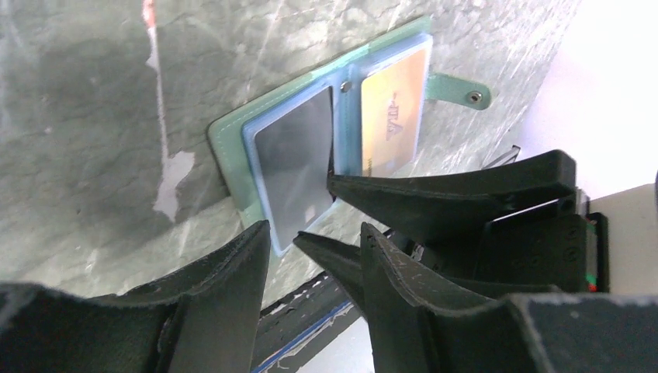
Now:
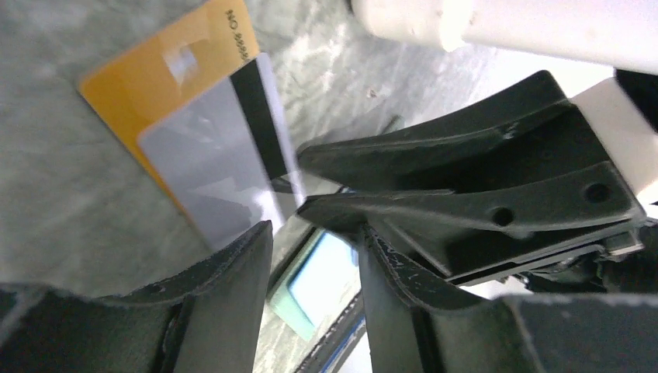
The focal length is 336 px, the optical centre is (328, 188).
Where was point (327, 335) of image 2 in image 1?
[297, 296]
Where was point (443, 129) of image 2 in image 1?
moved
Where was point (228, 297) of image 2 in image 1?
on the gripper
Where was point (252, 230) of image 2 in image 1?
on the gripper
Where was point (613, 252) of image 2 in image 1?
out of view
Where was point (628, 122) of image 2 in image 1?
out of view
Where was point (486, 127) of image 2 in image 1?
moved
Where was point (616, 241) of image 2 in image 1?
out of view
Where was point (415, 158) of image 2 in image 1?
moved
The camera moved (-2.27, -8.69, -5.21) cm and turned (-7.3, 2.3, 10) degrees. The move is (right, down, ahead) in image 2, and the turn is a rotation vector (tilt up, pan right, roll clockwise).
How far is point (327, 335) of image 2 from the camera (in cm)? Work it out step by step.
Match in image 1: (297, 296)
Lens distortion: small
Corrected for the turn = (297, 296) rotated by (7.3, -2.3, -10) degrees = (300, 256)
Parallax in y = 256 - 335 = -79 px
Pixels from centre = 256 - 188 = 68 px
Depth = (focal length * move down - pixels from centre * move ahead) / parallax = (336 * (-8.69) - 68 * (-5.21)) / (-79) = (-2919.84 - (-354.28)) / (-79) = -2565.56 / (-79) = 32.5 cm
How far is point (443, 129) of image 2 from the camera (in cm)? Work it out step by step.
Match in image 1: it moved, so can't triangulate
Depth by eye: about 15.4 cm
